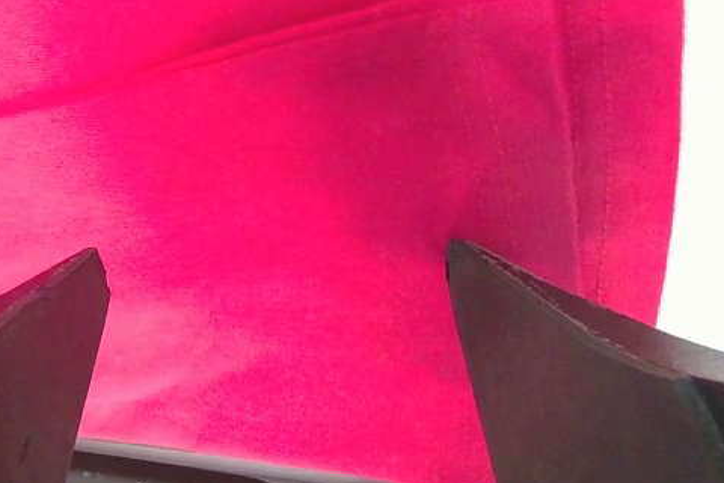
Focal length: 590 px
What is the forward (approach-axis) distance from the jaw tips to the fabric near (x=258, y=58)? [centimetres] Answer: Estimated 3.7 centimetres.
